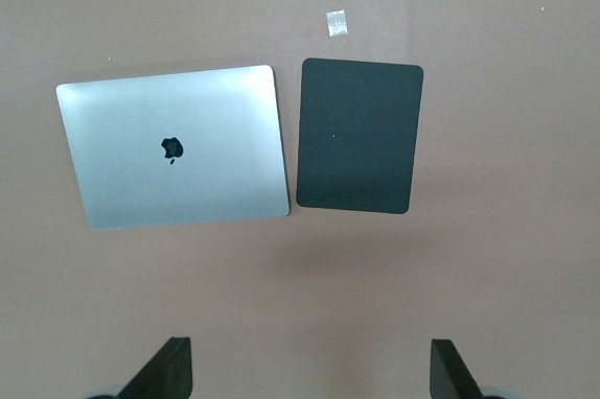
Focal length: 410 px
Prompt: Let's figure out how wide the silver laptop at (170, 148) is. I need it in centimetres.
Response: 20.9 cm

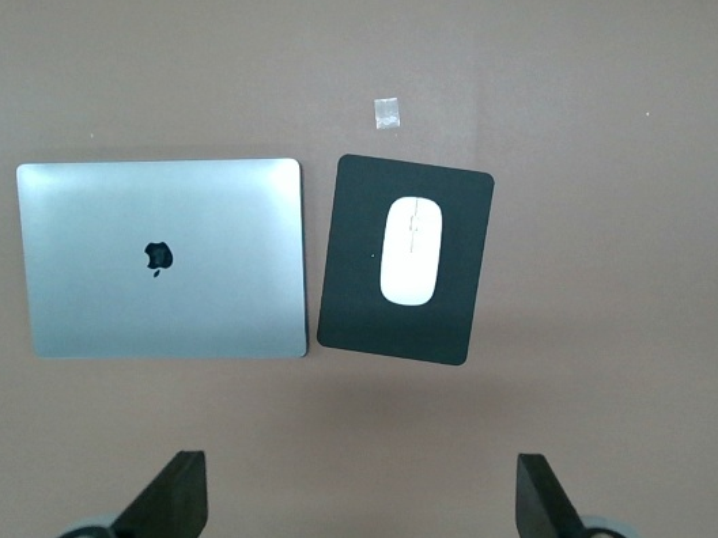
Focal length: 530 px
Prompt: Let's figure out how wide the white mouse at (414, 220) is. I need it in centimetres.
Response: 5.8 cm

